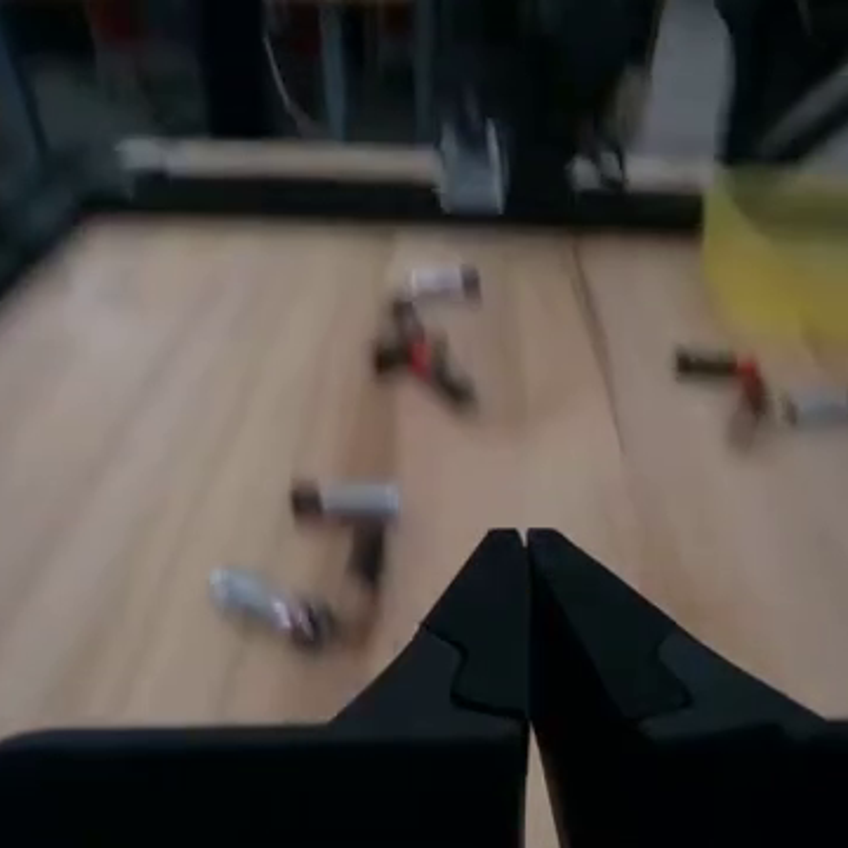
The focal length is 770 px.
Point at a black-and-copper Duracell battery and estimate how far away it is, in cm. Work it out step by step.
Pixel: (342, 502)
Endpoints: (290, 500), (399, 503)
Span in pixels = sqrt((399 - 290)^2 + (503 - 500)^2) = 109 px
Actual span ≈ 5.0 cm
Depth = focal length * actual span / span in pixels = 770 * 5.0 / 109 = 35.3 cm
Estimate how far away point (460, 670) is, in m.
0.065
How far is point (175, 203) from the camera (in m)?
0.617
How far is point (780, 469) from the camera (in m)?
0.385
